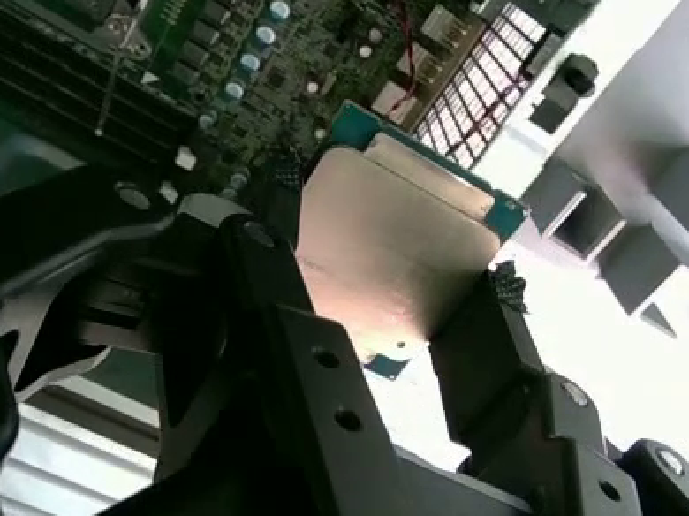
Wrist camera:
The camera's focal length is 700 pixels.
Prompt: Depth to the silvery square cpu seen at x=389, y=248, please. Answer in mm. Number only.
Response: 144

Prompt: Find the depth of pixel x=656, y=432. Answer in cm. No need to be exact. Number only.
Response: 46

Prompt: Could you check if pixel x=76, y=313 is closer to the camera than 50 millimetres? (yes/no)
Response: no

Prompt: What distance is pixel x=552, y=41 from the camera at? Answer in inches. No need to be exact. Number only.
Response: 7

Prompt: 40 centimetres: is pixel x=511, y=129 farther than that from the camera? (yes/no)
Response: no

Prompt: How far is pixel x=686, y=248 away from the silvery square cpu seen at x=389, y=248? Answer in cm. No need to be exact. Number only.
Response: 30

